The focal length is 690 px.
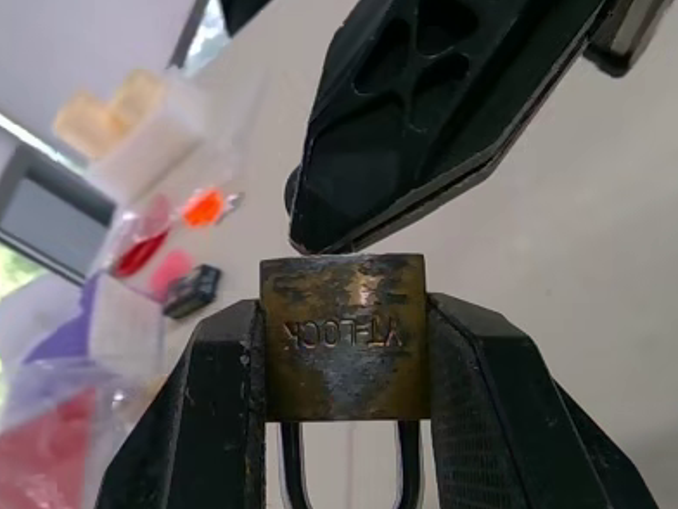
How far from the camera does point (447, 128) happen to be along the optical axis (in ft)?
0.313

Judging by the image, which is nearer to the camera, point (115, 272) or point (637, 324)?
point (637, 324)

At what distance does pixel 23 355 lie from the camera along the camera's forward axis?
0.457 meters

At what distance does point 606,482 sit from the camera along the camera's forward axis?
0.064 meters

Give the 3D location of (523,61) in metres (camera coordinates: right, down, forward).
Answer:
(0.024, -0.026, 0.094)

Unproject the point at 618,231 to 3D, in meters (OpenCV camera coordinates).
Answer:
(0.100, -0.008, 0.257)

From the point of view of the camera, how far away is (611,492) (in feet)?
0.206

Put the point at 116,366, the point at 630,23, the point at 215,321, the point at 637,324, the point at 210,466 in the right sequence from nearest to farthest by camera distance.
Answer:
the point at 210,466
the point at 215,321
the point at 630,23
the point at 637,324
the point at 116,366

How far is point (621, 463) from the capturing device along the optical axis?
66mm

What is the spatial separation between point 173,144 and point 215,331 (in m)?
0.596

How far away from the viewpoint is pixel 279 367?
3.71 inches

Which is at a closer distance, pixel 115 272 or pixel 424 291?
pixel 424 291

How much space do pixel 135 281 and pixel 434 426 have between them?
19.99 inches

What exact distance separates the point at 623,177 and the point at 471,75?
19.9 centimetres

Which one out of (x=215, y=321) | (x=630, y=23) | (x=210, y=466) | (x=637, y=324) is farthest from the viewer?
(x=637, y=324)

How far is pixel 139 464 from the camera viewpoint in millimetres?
65

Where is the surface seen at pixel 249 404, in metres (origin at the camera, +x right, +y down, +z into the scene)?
(-0.009, 0.016, 0.070)

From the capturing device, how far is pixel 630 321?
0.234 metres

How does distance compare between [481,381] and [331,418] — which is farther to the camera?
[331,418]

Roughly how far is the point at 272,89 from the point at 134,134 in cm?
15.2

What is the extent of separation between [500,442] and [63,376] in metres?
0.373

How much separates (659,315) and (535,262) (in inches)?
2.24

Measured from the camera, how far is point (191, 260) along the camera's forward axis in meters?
0.516
